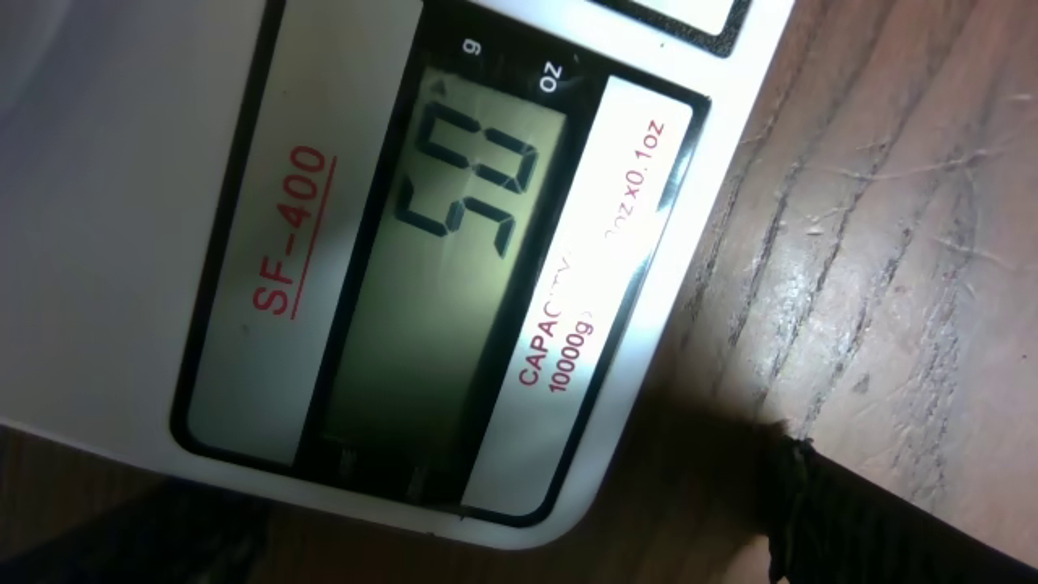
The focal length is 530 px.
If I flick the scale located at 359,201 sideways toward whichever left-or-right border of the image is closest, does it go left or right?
left
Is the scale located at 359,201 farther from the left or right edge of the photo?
right
